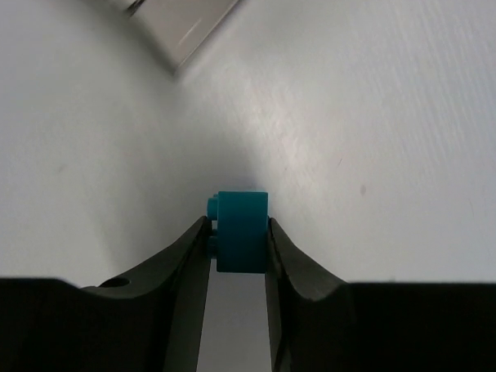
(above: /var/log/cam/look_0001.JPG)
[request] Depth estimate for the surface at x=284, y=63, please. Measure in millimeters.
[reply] Approx. 163 mm.
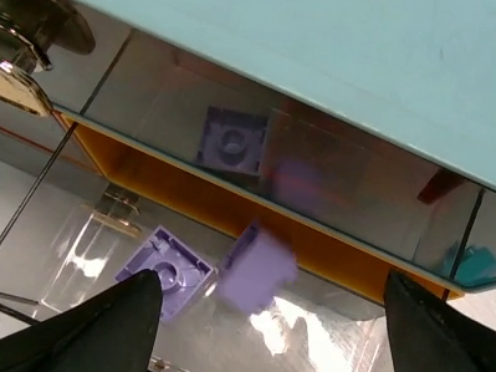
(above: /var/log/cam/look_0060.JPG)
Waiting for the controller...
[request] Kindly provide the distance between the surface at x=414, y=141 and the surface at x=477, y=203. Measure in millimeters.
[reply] Approx. 25 mm.
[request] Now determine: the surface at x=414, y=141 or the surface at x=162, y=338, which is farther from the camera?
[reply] The surface at x=162, y=338.
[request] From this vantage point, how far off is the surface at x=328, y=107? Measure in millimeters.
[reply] Approx. 102 mm.
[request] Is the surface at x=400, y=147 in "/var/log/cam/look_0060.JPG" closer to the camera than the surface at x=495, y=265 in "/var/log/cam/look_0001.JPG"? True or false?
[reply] True.
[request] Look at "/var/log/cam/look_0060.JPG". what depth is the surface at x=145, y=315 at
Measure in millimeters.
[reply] Approx. 136 mm.
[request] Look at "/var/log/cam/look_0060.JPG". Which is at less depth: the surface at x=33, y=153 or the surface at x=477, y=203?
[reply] The surface at x=477, y=203.
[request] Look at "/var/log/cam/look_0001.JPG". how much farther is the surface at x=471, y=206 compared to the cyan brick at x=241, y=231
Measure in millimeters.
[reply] Approx. 49 mm.
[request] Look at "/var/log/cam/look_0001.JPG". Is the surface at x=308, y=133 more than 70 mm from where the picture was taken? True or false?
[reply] True.
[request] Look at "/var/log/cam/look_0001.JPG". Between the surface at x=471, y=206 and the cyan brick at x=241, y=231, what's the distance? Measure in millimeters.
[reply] Approx. 134 mm.
